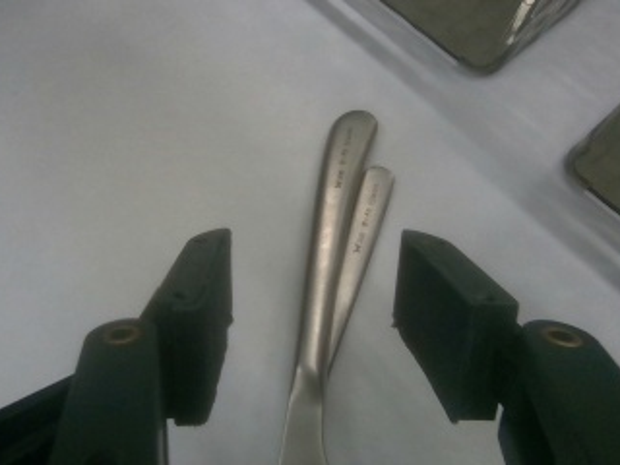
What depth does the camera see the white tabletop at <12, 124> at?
about 7.0 inches

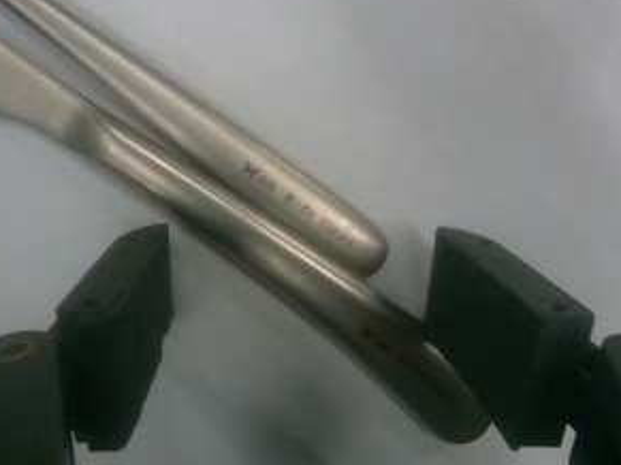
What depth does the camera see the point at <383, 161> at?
about 4.3 inches

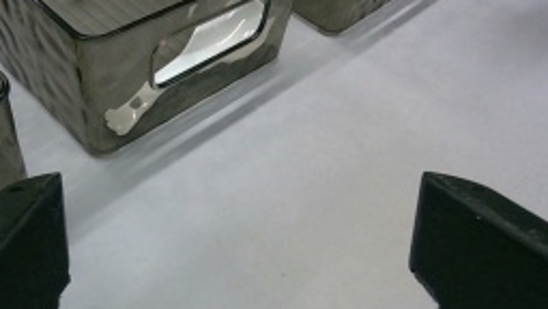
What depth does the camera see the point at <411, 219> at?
about 10.0 inches

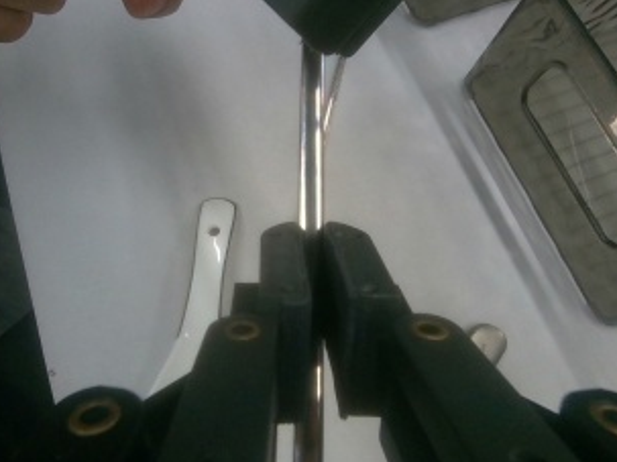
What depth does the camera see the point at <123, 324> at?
about 7.8 inches

